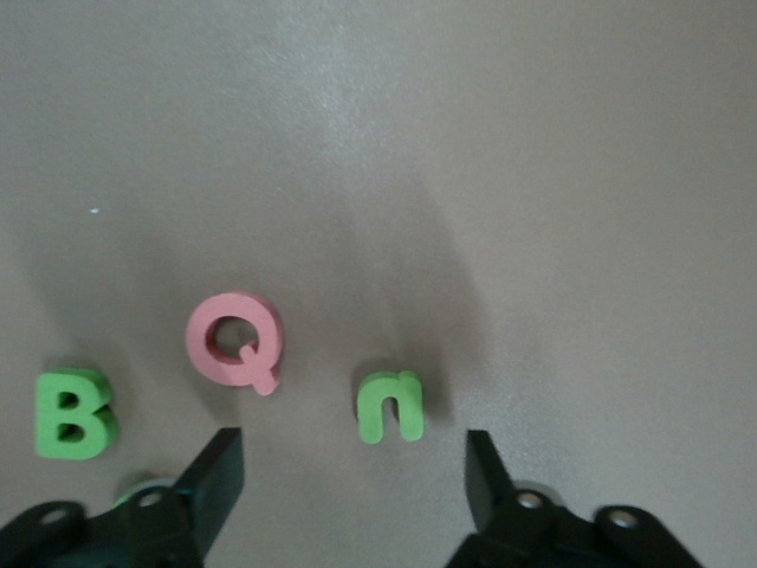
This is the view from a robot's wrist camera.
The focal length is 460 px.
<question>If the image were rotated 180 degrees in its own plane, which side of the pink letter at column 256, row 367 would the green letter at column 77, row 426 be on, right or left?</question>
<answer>right</answer>
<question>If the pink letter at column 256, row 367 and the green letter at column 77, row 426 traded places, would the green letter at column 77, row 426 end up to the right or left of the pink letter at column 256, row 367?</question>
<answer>right</answer>
